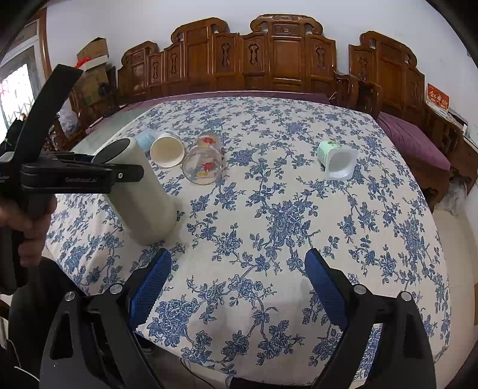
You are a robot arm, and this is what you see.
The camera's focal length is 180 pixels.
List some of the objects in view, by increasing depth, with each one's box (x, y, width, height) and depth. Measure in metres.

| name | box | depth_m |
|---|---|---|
| white plastic cup | [318, 141, 40, 39] | 0.279 |
| clear glass cup | [182, 143, 40, 42] | 0.306 |
| white paper cup | [150, 131, 35, 37] | 0.354 |
| carved wooden sofa | [117, 14, 241, 94] | 0.951 |

